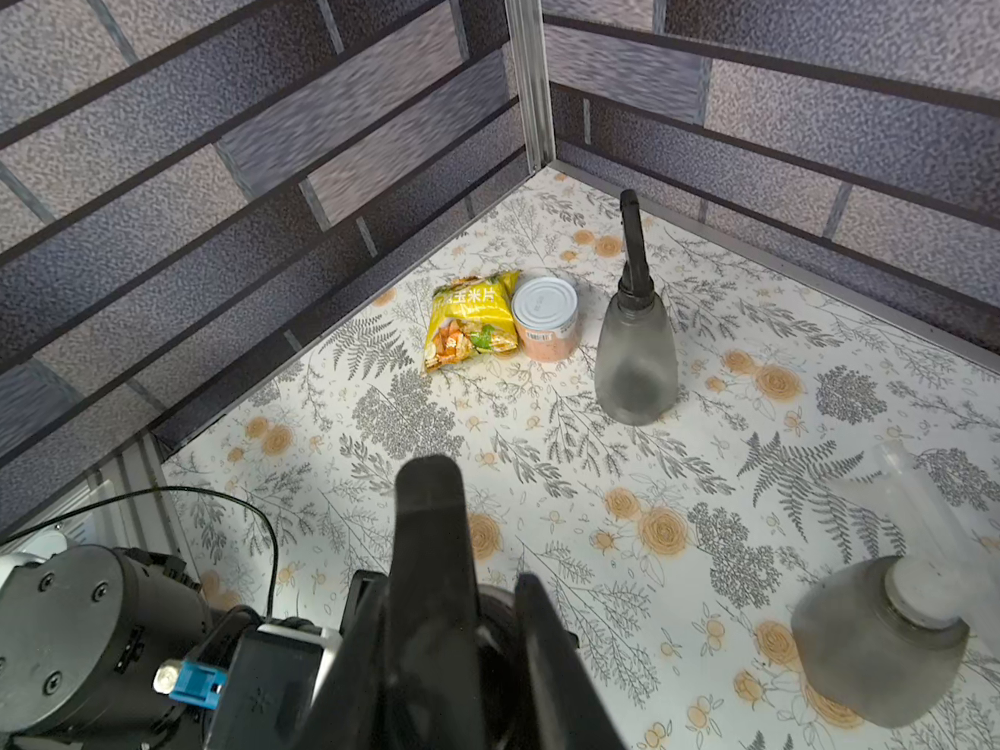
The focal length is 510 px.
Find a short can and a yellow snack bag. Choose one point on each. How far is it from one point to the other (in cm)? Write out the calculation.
Short can: pixel (545, 320), depth ~ 57.1 cm
Yellow snack bag: pixel (466, 320), depth ~ 62.0 cm
Difference across the image ~ 8.7 cm
Depth difference = 62.0 - 57.1 = 4.9 cm
Total distance = sqrt(difference across the image**2 + depth difference**2) = sqrt(8.7**2 + 4.9**2) = 10.0 cm
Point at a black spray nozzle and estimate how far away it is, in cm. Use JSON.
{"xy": [636, 254], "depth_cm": 41.9}
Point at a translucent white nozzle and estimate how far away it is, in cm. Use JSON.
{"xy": [916, 503], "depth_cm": 25.5}
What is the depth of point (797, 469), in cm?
47.0
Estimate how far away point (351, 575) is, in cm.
50.8
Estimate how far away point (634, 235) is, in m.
0.419
